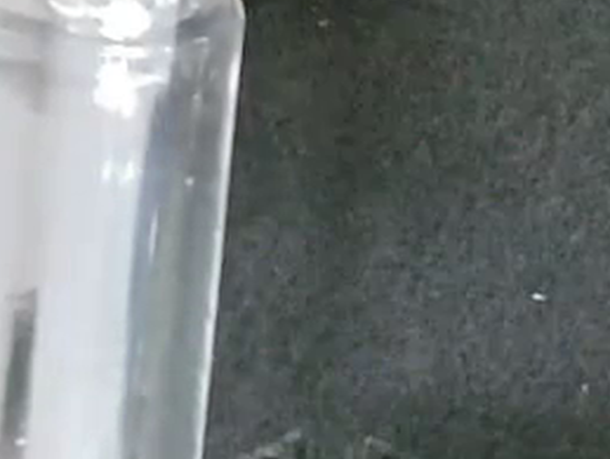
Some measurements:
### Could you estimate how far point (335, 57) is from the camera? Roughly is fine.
6 inches

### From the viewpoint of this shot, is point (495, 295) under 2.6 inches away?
No

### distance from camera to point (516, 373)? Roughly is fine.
5 inches

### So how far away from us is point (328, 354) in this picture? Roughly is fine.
5 inches

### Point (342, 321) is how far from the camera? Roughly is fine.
5 inches

